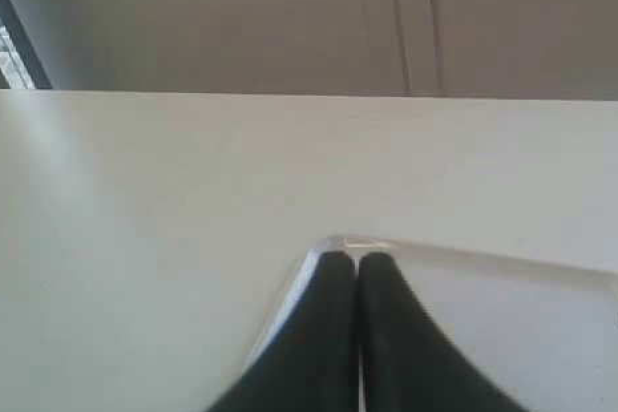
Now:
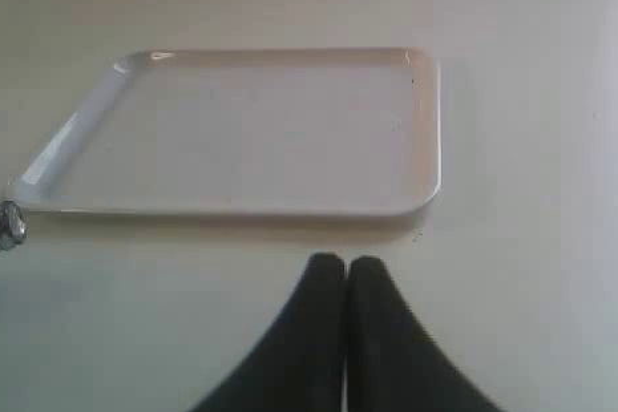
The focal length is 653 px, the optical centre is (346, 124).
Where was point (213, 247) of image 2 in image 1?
out of view
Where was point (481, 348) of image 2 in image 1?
out of view
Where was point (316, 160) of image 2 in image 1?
out of view
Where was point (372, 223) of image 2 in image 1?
out of view
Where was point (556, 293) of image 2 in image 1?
out of view
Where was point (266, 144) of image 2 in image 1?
hidden
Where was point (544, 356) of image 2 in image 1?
out of view
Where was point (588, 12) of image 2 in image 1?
out of view
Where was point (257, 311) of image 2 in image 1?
out of view
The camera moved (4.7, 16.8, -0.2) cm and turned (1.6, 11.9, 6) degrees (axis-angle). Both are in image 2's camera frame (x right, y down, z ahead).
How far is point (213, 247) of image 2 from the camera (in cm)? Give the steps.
In image 1: out of view, so can't triangulate
Depth by eye ≈ 37.3 cm
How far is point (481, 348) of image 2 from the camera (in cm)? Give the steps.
In image 1: out of view, so can't triangulate
Depth by eye ≈ 30.3 cm
